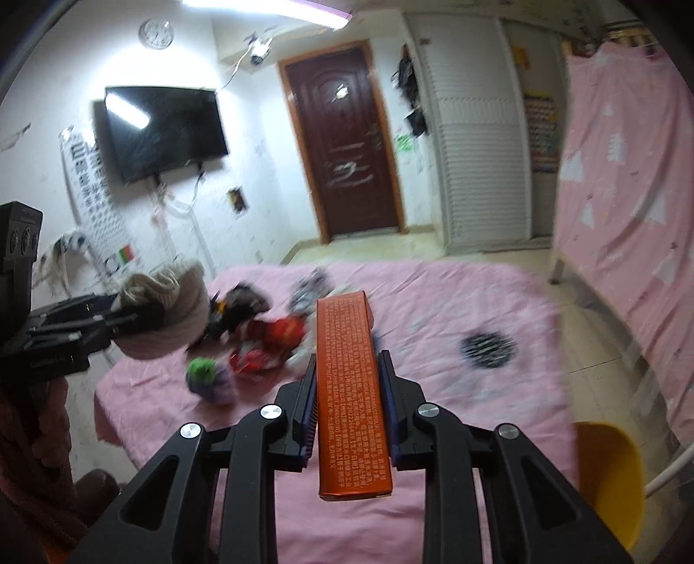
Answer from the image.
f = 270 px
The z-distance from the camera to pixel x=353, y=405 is 90 mm.
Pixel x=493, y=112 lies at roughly 1360 mm from the camera.
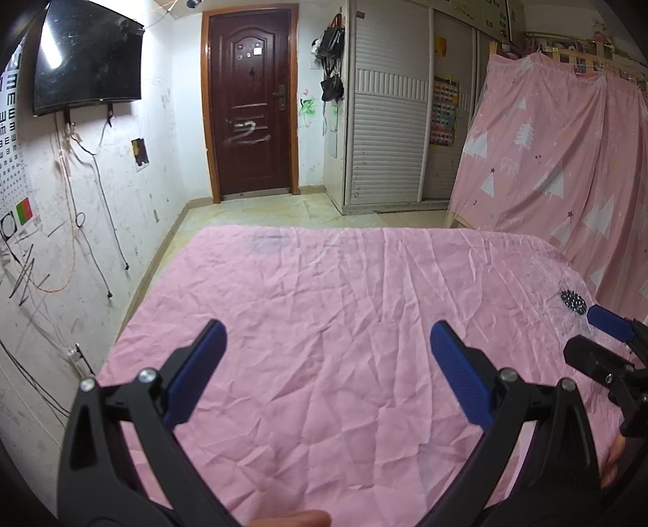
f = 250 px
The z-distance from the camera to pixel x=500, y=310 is 204 mm.
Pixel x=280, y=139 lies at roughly 2208 mm from the camera.
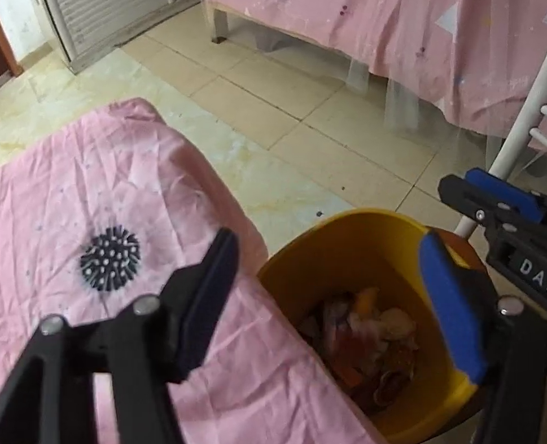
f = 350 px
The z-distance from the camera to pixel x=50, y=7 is 1282 mm.
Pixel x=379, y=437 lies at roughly 163 mm from the camera.
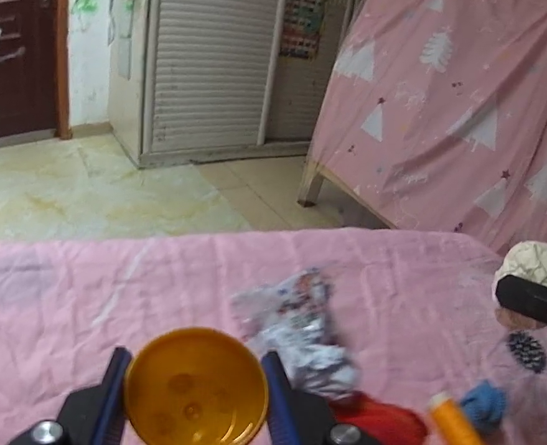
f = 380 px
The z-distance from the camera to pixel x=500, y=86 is 1152 mm.
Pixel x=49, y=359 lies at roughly 171 mm from the camera.
